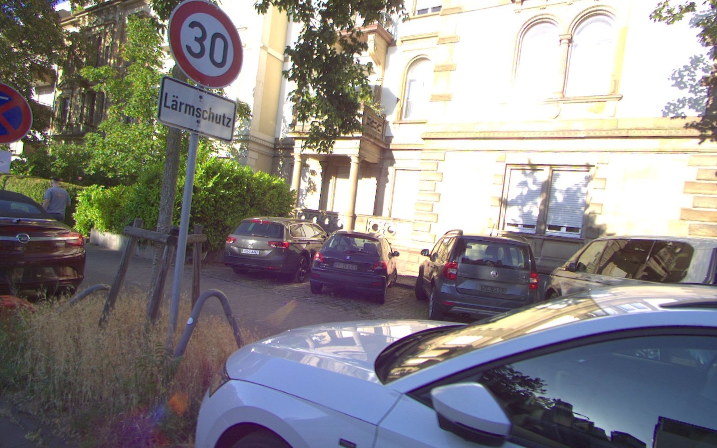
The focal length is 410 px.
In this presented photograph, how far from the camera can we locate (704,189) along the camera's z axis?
31.1ft

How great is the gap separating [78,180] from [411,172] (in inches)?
666

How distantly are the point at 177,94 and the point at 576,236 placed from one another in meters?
11.0

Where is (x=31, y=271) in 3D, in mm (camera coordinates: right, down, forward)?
(-3846, 533, 4798)

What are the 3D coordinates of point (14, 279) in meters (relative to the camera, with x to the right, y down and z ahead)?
(-3.93, 0.61, 4.65)

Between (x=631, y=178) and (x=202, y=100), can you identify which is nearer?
(x=202, y=100)

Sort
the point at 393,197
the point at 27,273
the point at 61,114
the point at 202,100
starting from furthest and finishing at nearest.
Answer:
the point at 61,114 > the point at 393,197 > the point at 27,273 > the point at 202,100

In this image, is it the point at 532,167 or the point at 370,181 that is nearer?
the point at 532,167

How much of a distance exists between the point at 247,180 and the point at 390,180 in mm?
5773

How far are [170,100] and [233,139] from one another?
0.54 m

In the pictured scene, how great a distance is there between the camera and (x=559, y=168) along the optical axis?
11.3 m

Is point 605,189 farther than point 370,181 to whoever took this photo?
No

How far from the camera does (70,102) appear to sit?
29.4m

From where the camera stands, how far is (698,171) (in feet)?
31.6

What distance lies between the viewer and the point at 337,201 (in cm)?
1690

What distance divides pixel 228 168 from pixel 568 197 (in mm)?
9319

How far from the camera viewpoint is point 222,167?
11092mm

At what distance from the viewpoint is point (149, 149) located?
14.7 meters

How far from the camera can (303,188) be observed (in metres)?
17.9

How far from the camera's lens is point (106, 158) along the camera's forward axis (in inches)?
510

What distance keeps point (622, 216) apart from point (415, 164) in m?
6.90

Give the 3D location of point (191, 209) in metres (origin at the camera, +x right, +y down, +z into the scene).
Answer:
(-4.25, -0.36, 10.44)

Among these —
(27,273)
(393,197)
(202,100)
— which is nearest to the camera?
(202,100)
